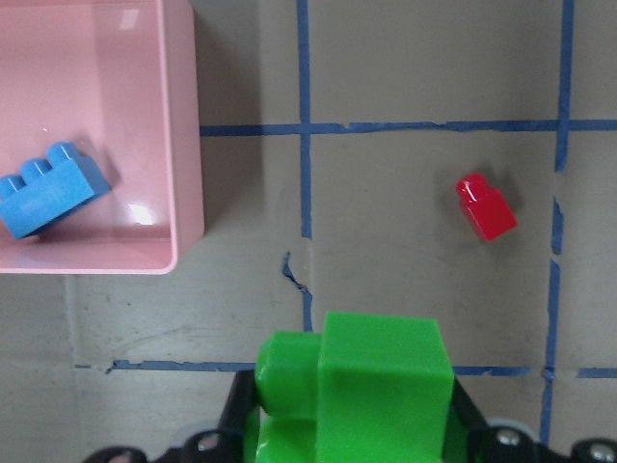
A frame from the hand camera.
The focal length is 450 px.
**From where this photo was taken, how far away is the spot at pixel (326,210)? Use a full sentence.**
The camera sees the spot at pixel (326,210) at a depth of 43.4cm.

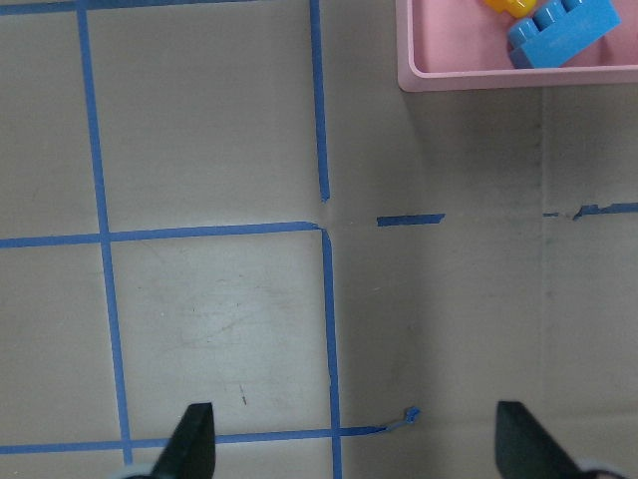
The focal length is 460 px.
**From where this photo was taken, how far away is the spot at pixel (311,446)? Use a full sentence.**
The camera sees the spot at pixel (311,446) at a depth of 53.3cm.

